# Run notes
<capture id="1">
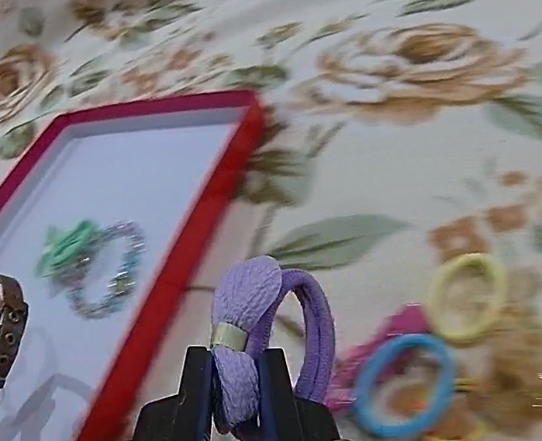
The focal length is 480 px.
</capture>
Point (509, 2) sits 12.1 in from the camera.
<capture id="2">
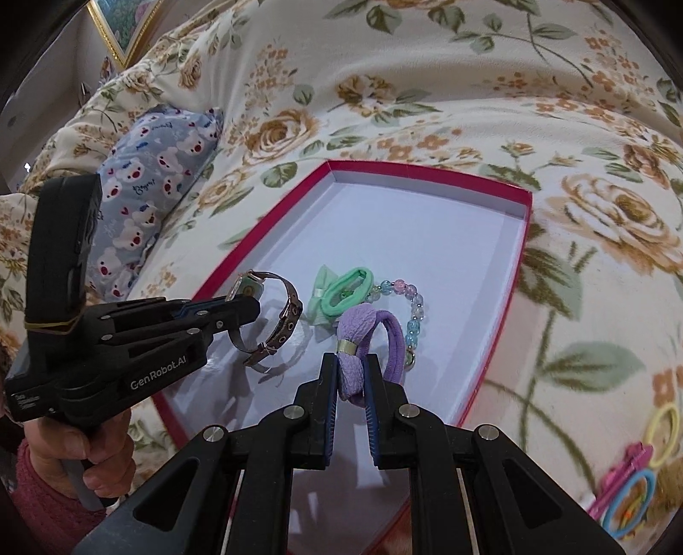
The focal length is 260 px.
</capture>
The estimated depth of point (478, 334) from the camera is 5.5 in.
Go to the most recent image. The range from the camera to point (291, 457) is 2.4 in.
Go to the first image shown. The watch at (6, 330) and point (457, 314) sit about 7.9 in from each other.
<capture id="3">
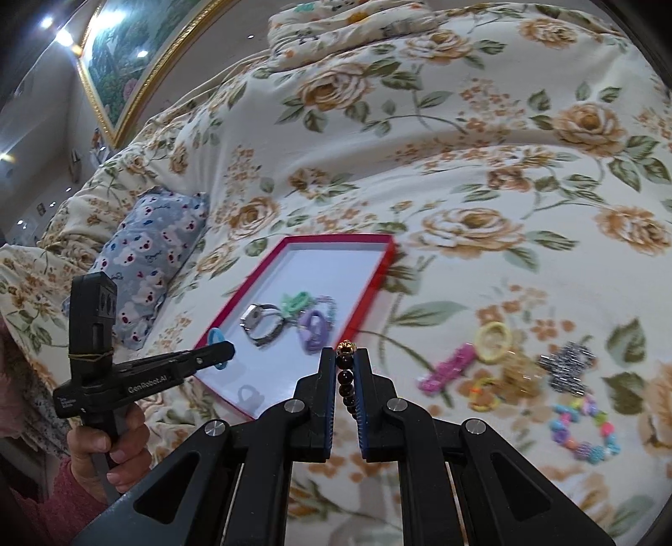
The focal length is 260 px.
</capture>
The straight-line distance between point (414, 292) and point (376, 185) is 12.1 in.
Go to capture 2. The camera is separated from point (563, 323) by 4.7 in.
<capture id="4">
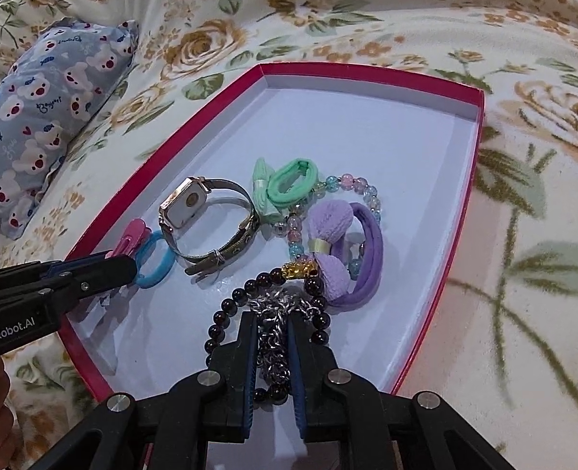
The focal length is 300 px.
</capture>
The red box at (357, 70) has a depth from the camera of 8.5 in.
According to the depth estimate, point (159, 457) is 1.7 in from the camera.
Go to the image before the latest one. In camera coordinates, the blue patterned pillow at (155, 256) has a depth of 24.3 in.
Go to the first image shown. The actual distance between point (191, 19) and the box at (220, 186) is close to 11.5 in.
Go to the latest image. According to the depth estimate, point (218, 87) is 13.8 in from the camera.
